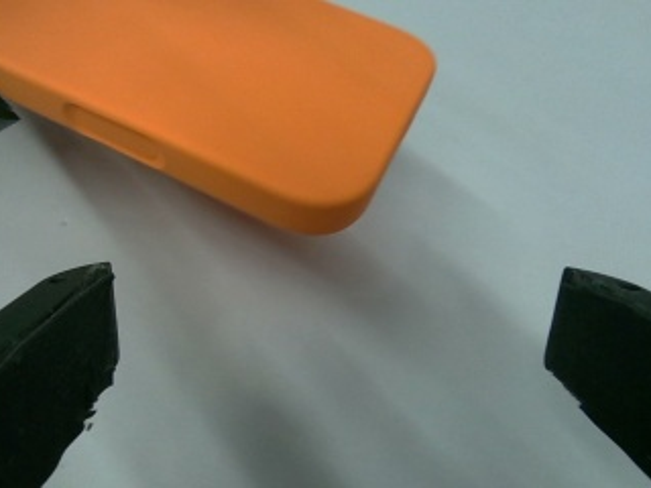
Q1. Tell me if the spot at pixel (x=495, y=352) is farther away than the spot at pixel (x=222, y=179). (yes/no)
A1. yes

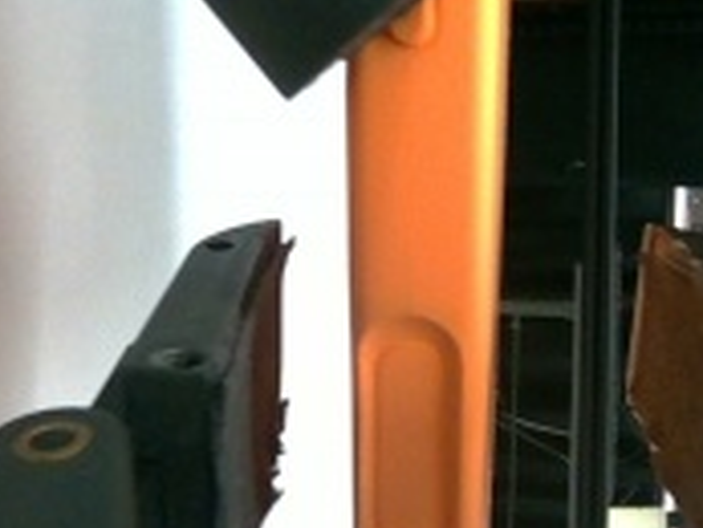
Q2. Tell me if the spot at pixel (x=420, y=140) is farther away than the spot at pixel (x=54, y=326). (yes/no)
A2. no

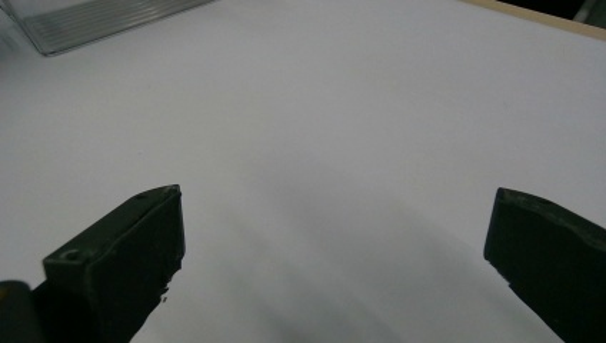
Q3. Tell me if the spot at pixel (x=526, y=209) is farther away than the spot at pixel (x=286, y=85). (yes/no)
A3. no

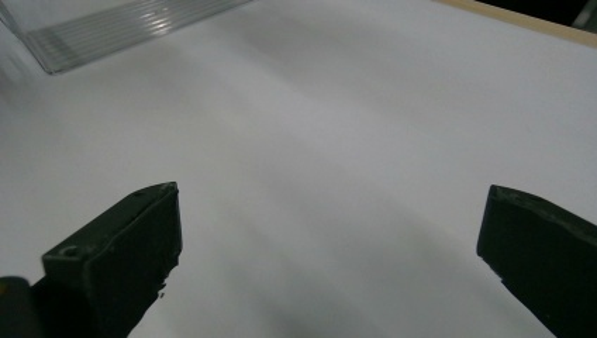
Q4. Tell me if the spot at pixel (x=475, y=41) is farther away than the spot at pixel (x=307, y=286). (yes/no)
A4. yes

